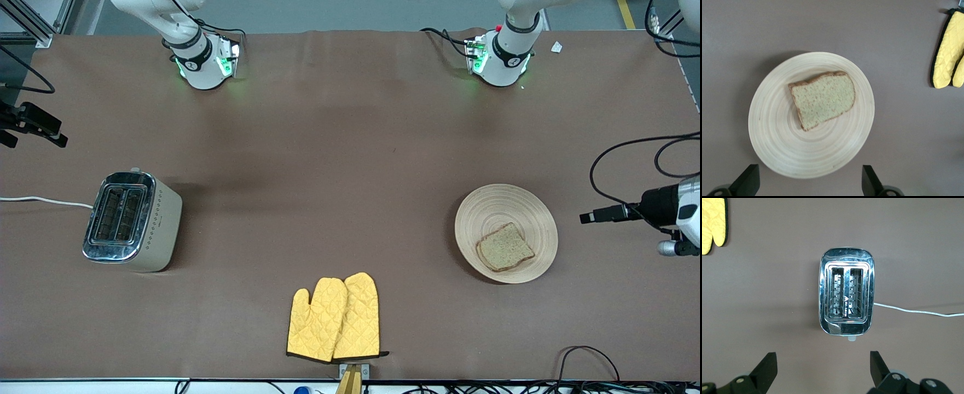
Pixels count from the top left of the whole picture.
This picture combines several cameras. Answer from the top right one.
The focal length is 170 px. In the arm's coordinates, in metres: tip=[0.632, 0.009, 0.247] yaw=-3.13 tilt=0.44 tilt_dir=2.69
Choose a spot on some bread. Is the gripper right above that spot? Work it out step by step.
Bread: at (822, 100)
Spot straight below the gripper: (773, 111)
Offset right in the picture ~ 0.107 m
Offset up in the picture ~ 0.017 m
Picture right, in the arm's axes = (cos(yaw), sin(yaw)) = (cos(-3.13), sin(-3.13)) = (-1.000, -0.012)
Picture up, in the arm's axes = (-sin(yaw), cos(yaw)) = (0.012, -1.000)
Move = offset right * picture right + offset up * picture up = 0.107 * (-1.000, -0.012) + 0.017 * (0.012, -1.000) = (-0.107, -0.018) m
New position = tip + move = (0.632, 0.009) + (-0.107, -0.018) = (0.525, -0.009) m
Distance to move = sqrt((-0.107)**2 + (-0.018)**2) = 0.109 m
Lined up (within 0.02 m)? 0.109 >= 0.02, so no
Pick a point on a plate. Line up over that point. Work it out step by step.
Plate: at (776, 134)
Spot straight below the gripper: (773, 111)
Offset right in the picture ~ 0.000 m
Offset up in the picture ~ -0.055 m
Picture right, in the arm's axes = (cos(yaw), sin(yaw)) = (cos(-3.13), sin(-3.13)) = (-1.000, -0.012)
Picture up, in the arm's axes = (-sin(yaw), cos(yaw)) = (0.012, -1.000)
Move = offset right * picture right + offset up * picture up = 0.000 * (-1.000, -0.012) + (-0.055) * (0.012, -1.000) = (-0.001, 0.055) m
New position = tip + move = (0.632, 0.009) + (-0.001, 0.055) = (0.631, 0.064) m
Distance to move = sqrt((-0.001)**2 + 0.055**2) = 0.055 m
Lined up to begin with (within 0.02 m)? 0.055 >= 0.02, so no
